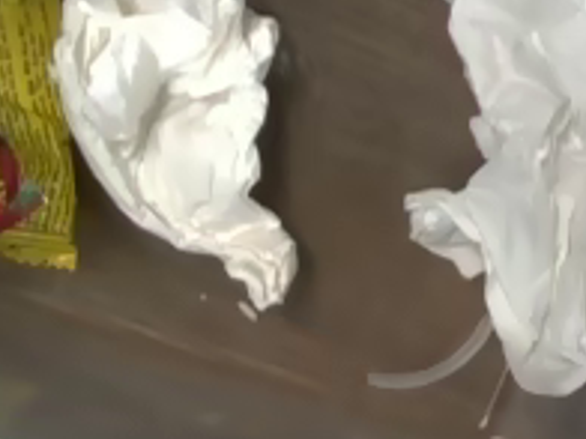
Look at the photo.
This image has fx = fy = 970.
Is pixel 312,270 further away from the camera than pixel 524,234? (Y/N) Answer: Y
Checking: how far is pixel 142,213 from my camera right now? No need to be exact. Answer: Around 24 centimetres.
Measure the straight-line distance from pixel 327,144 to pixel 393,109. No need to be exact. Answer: Straight line: 2 centimetres.
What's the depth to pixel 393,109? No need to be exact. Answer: Estimated at 26 centimetres.
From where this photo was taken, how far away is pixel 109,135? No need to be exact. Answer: Its depth is about 23 centimetres.
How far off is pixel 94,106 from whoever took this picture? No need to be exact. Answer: Maybe 23 centimetres.
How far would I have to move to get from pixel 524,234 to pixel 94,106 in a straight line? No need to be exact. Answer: Somewhere around 10 centimetres.
